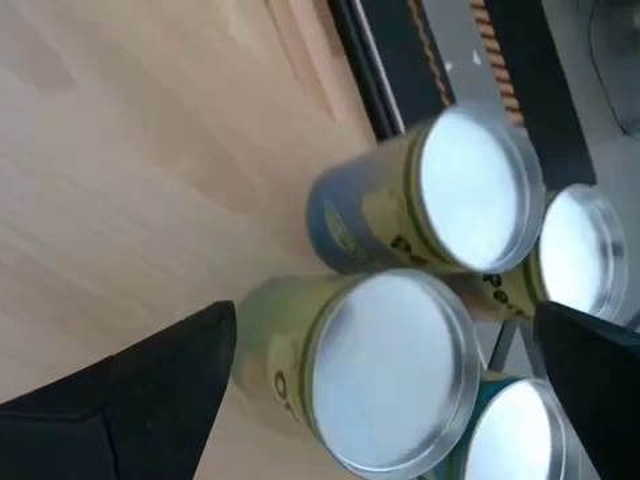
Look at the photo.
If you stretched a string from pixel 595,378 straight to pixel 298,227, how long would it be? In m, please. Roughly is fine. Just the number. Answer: 0.17
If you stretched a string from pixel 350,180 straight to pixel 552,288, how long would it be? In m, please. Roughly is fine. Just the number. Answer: 0.10
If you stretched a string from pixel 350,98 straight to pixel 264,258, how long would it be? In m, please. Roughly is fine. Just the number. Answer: 0.27
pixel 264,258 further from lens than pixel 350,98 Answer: no
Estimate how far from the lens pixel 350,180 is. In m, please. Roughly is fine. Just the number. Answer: 0.20
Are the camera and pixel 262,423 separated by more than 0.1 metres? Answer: yes
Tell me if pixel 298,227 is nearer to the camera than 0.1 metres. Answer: no
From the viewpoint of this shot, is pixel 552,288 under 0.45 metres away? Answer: yes
